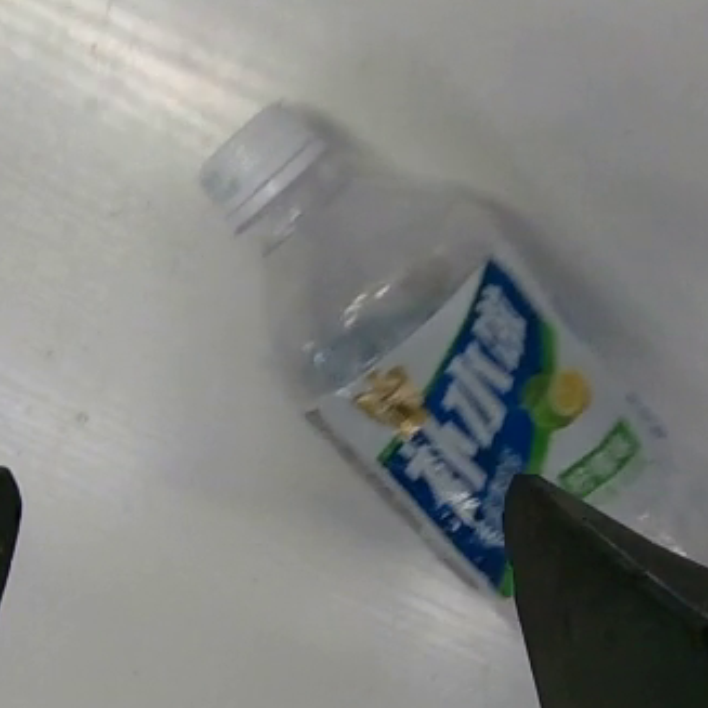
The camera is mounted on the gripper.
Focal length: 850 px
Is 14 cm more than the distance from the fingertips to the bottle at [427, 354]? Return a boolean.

true

